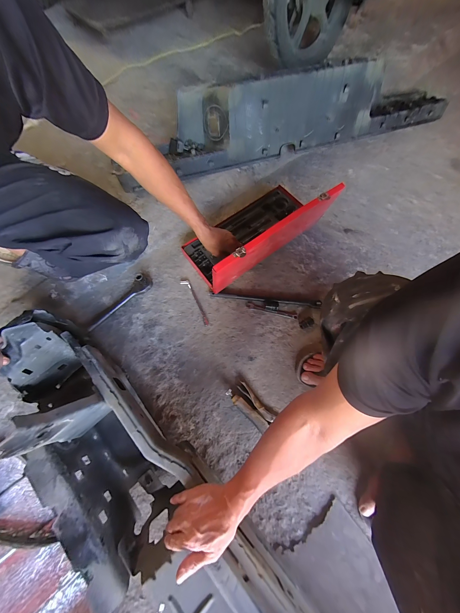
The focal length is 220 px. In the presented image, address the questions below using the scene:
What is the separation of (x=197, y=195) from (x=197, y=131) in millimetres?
229

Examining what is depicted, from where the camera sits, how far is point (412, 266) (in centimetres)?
74.7

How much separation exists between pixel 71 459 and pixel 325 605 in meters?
0.619

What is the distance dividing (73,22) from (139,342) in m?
1.515

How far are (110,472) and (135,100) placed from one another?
1347 millimetres

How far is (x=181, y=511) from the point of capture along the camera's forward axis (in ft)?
1.323

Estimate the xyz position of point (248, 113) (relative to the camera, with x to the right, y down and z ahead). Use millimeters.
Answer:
(59, -630, 717)

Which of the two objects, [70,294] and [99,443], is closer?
[99,443]

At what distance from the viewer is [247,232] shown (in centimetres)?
75.0

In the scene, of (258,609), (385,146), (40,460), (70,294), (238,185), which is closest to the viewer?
(258,609)

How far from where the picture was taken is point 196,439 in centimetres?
57.6

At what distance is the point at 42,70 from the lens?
0.976 feet

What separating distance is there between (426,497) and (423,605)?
5.57 inches

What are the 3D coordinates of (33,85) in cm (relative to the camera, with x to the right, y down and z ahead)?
(-27.2, -30.6, 30.4)

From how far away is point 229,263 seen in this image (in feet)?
1.712

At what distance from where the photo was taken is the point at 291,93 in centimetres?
74.8

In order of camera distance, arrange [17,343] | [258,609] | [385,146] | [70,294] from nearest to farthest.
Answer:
[258,609]
[17,343]
[70,294]
[385,146]

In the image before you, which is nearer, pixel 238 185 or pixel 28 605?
pixel 28 605

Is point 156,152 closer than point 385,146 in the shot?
Yes

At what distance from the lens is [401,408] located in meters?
0.242

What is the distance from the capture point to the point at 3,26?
25.8cm

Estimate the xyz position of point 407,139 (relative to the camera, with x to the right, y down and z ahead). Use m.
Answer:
(0.791, -0.746, 0.979)

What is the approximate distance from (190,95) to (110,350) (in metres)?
0.847
